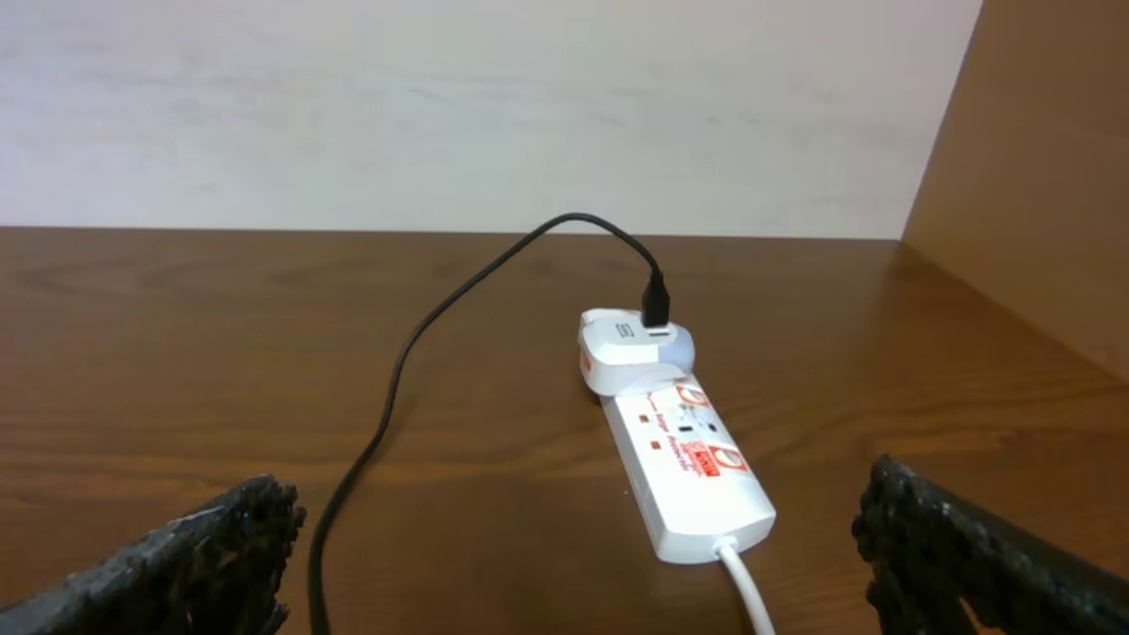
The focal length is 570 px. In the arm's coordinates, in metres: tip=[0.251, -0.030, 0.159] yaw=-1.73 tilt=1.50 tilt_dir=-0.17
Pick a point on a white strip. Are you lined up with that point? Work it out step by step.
White strip: pixel (688, 461)
Going straight down, the gripper lands: below the picture
Error right in the picture: about 0.079 m
Error up in the picture: about 0.170 m
Picture right, in the arm's axes = (cos(yaw), sin(yaw)) = (cos(-1.73), sin(-1.73)) = (-0.159, -0.987)
Picture up, in the arm's axes = (-sin(yaw), cos(yaw)) = (0.987, -0.159)
Move = error right * picture right + error up * picture up = 0.079 * (-0.159, -0.987) + 0.170 * (0.987, -0.159) = (0.155, -0.105) m
Goal = tip + move = (0.251, -0.030) + (0.155, -0.105) = (0.406, -0.135) m
Length of the move = sqrt(0.155^2 + (-0.105)^2) = 0.187 m
Lined up (within 0.02 m)? 0.187 >= 0.02, so no
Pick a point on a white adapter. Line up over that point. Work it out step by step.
White adapter: pixel (627, 344)
Going straight down, the gripper lands: below the picture
Error right in the picture: about 0.048 m
Error up in the picture: about 0.233 m
Picture right, in the arm's axes = (cos(yaw), sin(yaw)) = (cos(-1.73), sin(-1.73)) = (-0.159, -0.987)
Picture up, in the arm's axes = (-sin(yaw), cos(yaw)) = (0.987, -0.159)
Move = error right * picture right + error up * picture up = 0.048 * (-0.159, -0.987) + 0.233 * (0.987, -0.159) = (0.222, -0.084) m
Goal = tip + move = (0.251, -0.030) + (0.222, -0.084) = (0.473, -0.114) m
Length of the move = sqrt(0.222^2 + (-0.084)^2) = 0.237 m
Lined up to begin with (within 0.02 m)? 0.237 >= 0.02, so no
